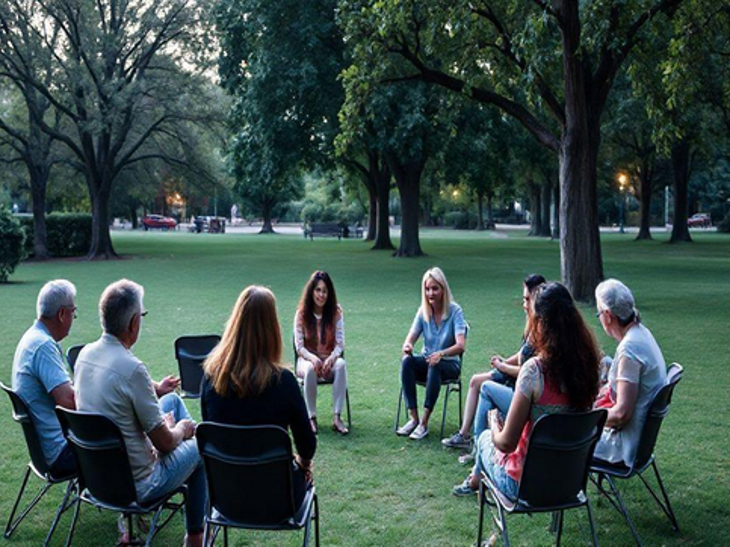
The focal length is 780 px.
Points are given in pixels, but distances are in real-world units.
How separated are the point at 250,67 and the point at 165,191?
44.2 metres

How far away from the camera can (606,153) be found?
44.4 m

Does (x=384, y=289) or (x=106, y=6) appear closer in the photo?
(x=384, y=289)

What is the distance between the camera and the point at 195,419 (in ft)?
24.0

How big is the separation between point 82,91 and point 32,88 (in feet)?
7.02

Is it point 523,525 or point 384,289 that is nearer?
point 523,525

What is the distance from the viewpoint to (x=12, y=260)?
22466mm

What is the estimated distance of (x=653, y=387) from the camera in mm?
4652

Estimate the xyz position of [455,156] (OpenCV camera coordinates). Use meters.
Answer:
(3.65, -4.72, 31.43)

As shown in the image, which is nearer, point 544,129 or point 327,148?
point 544,129

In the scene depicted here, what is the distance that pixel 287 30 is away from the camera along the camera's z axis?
28649 mm

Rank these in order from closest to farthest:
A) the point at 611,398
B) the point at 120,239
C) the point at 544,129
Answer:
the point at 611,398 < the point at 544,129 < the point at 120,239

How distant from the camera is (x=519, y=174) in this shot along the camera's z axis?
159 ft

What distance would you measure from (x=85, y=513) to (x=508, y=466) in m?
2.86

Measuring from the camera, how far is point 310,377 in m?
6.84

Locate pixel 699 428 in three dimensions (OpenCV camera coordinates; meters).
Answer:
(3.05, 1.42, 7.19)

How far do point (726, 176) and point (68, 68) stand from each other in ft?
196

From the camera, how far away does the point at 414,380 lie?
6969 millimetres

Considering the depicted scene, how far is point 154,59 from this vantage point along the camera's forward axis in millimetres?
35180

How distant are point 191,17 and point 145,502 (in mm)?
32803

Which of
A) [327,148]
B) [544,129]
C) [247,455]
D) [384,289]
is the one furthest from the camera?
[327,148]

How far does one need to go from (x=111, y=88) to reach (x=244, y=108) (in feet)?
19.0

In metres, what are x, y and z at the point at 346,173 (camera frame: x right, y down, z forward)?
(-1.08, -5.95, 46.02)
